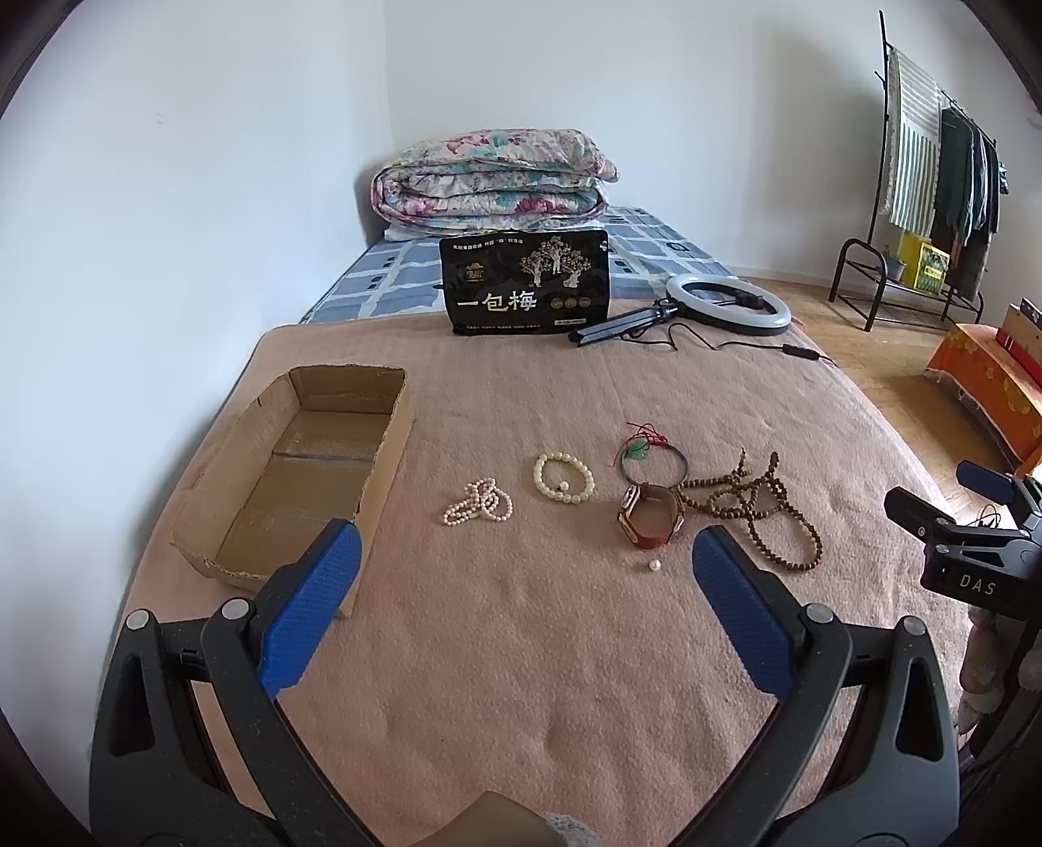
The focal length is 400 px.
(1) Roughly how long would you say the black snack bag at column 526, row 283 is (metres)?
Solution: 0.239 m
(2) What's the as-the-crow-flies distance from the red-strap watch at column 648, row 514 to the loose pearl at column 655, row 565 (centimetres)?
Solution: 5.4 cm
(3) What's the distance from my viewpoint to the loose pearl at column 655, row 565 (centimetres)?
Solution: 29.2 cm
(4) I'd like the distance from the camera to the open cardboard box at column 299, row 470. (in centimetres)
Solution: 37.5 cm
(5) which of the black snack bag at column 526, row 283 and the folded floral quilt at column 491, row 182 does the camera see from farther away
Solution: The folded floral quilt
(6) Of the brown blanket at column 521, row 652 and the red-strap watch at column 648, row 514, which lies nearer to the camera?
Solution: The brown blanket
